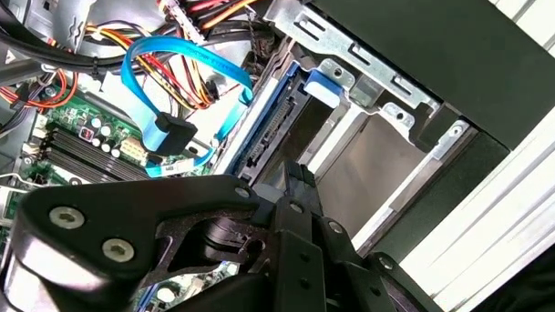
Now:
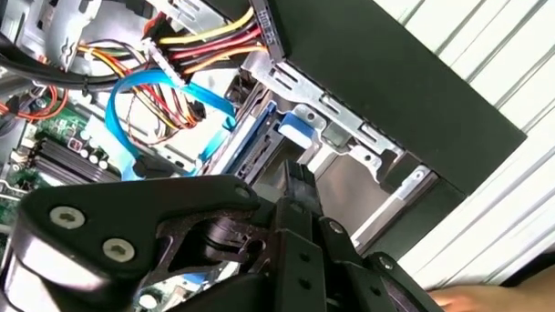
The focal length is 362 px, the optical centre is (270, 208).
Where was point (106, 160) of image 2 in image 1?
[118, 148]
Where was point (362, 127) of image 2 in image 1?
[395, 79]
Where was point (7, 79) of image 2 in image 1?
[15, 65]
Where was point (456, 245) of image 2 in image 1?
[481, 224]
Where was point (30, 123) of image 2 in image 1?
[40, 113]
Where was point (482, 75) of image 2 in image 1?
hidden
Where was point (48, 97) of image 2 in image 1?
[58, 86]
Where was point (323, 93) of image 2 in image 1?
[352, 42]
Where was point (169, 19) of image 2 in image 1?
out of view
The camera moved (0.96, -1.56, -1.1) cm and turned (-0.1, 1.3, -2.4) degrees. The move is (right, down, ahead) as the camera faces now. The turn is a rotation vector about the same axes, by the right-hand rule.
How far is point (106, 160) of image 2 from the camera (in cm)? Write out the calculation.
Match in image 1: (118, 148)
Lens distortion: small
Corrected for the turn = (118, 148) rotated by (0.1, -1.3, 2.4) degrees = (111, 140)
Parallax in y = 140 − 160 = -20 px
Pixels from centre = 140 − 208 = -68 px
Depth = (focal length × move down − pixels from centre × move ahead) / parallax = (362 × (-1.56) − (-68) × (-1.1)) / (-20) = (-564.72 − 74.8) / (-20) = -639.52 / (-20) = 32.0 cm
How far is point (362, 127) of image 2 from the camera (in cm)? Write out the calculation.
Match in image 1: (395, 79)
Lens distortion: small
Corrected for the turn = (395, 79) rotated by (0.1, -1.3, 2.4) degrees = (391, 84)
Parallax in y = 84 − 127 = -43 px
Pixels from centre = 84 − 208 = -124 px
Depth = (focal length × move down − pixels from centre × move ahead) / parallax = (362 × (-1.56) − (-124) × (-1.1)) / (-43) = (-564.72 − 136.4) / (-43) = -701.12 / (-43) = 16.3 cm
